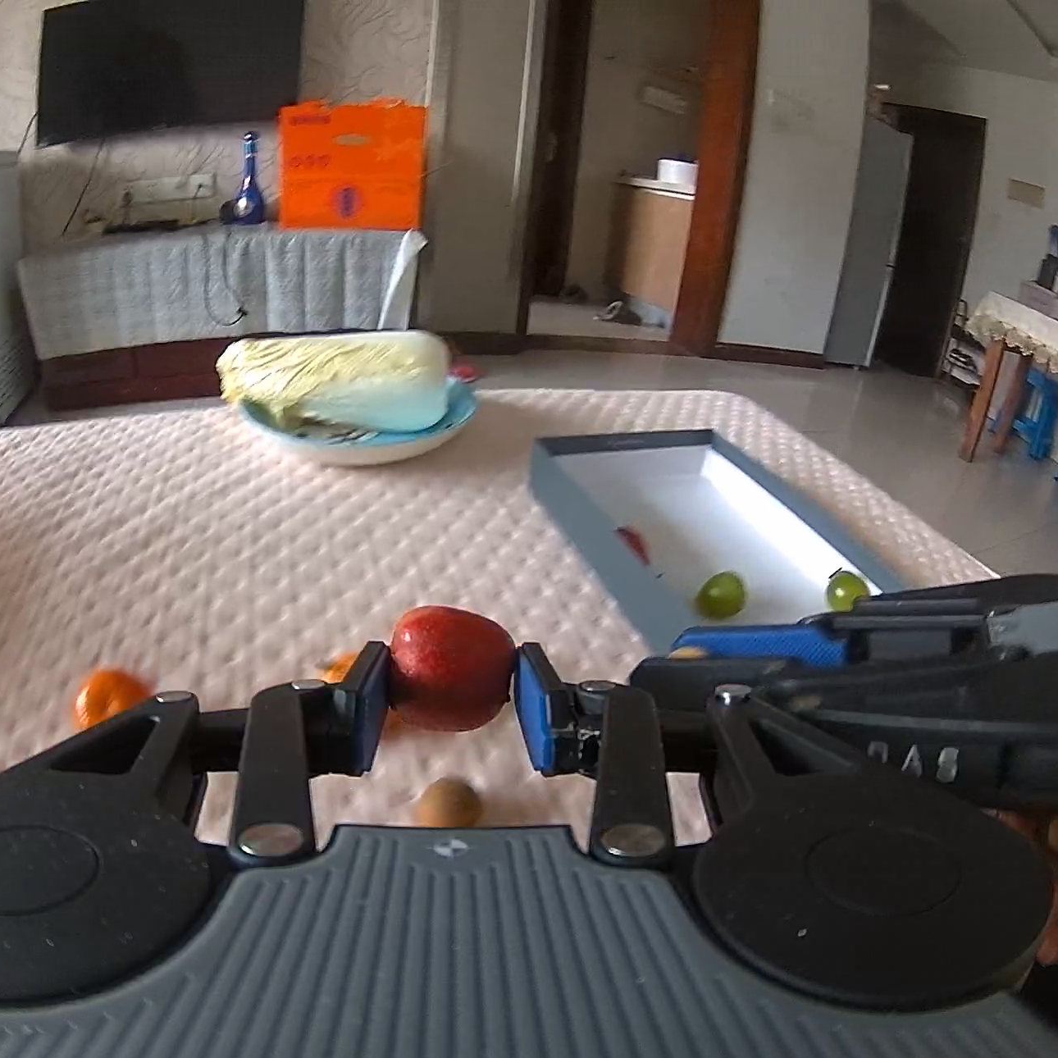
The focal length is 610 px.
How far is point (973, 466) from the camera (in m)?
2.00
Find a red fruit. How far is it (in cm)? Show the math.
Position in the image: (453, 660)
Edges: (453, 608), (453, 731)
Apparent span = 731 − 608 = 123 px
Real span ≈ 3.0 cm
Depth = focal length × real span / apparent span = 610 × 3.0 / 123 = 14.9 cm
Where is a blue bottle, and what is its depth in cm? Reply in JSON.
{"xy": [248, 209], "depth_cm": 169.6}
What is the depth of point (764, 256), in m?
2.42
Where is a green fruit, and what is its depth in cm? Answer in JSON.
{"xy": [722, 597], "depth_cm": 32.8}
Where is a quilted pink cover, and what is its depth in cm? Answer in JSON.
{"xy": [161, 545], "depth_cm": 36.6}
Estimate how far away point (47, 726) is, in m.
0.23
